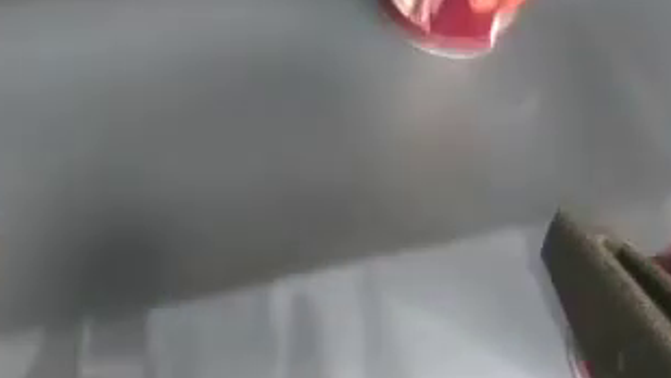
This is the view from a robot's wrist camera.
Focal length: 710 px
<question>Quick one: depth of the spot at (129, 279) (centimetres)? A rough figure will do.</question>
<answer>24 centimetres or so.</answer>
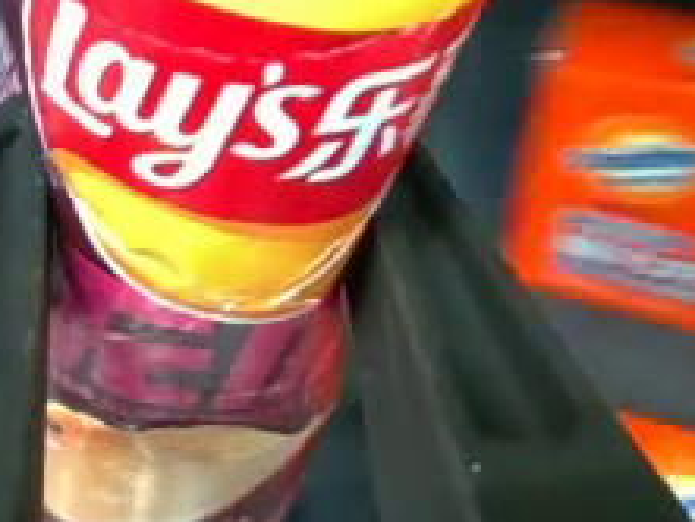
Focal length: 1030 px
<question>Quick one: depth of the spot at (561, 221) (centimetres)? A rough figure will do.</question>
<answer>37 centimetres or so.</answer>
